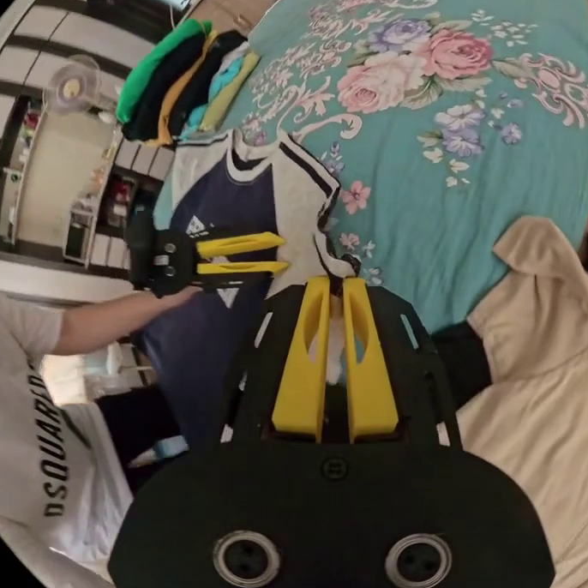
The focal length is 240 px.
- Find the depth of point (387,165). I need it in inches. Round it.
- It's about 10 in away.
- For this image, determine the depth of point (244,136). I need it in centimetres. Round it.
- I'd estimate 48 cm.
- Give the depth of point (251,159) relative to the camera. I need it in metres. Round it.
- Depth: 0.44 m.
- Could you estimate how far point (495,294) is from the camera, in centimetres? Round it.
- Close to 17 cm.
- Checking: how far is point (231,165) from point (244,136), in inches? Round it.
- They're about 3 in apart.
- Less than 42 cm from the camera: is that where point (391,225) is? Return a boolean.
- True
